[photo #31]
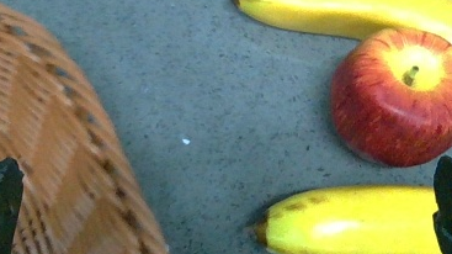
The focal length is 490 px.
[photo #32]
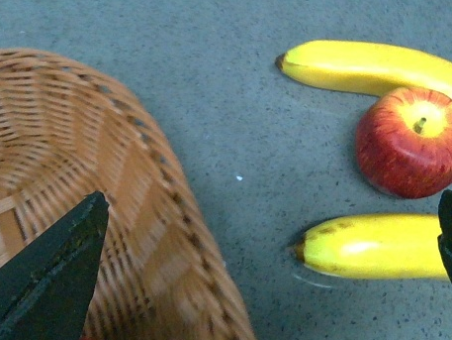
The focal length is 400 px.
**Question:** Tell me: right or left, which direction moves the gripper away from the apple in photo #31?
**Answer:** left

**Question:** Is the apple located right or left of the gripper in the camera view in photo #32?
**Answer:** right

